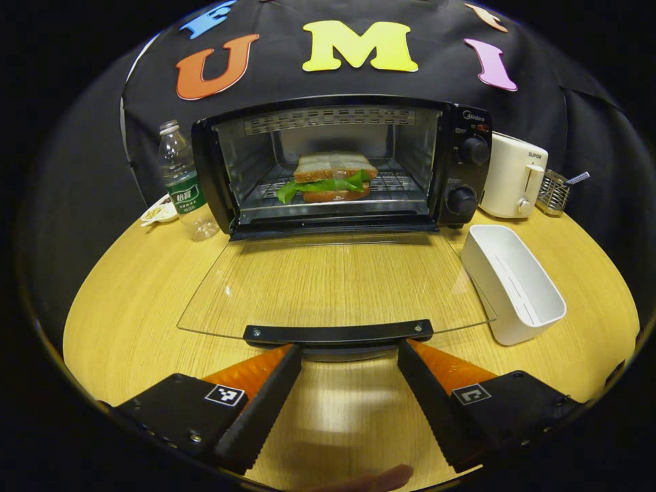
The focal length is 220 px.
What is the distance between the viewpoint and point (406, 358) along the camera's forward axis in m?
0.12

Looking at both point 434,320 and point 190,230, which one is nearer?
point 434,320

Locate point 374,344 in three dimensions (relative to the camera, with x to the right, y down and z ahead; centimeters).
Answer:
(3.2, 8.1, 14.1)

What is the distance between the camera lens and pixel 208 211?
1.036ft

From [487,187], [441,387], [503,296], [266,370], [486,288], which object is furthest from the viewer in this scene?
[487,187]

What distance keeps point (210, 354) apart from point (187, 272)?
0.16m

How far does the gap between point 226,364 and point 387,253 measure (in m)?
0.23

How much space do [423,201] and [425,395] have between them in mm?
248

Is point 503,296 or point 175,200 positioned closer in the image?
point 503,296

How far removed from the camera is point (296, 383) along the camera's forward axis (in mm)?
144

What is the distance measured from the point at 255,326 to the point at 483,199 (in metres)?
0.37

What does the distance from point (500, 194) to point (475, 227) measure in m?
0.13

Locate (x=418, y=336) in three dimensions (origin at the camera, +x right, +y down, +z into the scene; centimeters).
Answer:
(6.3, 7.4, 13.4)

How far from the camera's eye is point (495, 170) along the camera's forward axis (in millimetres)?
236

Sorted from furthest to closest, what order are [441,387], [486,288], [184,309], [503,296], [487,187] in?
[487,187] > [184,309] > [486,288] > [503,296] > [441,387]

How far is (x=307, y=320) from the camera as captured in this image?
196mm

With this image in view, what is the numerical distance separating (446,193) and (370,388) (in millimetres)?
243

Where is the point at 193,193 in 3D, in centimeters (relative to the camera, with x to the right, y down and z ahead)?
(-20.5, -8.9, 27.8)

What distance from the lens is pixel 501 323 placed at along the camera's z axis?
0.440 ft

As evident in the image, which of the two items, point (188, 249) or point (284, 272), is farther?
point (188, 249)

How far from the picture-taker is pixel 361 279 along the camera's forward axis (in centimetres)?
23.2

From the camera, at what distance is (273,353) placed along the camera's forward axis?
0.404 ft

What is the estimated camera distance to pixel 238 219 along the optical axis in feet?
0.95
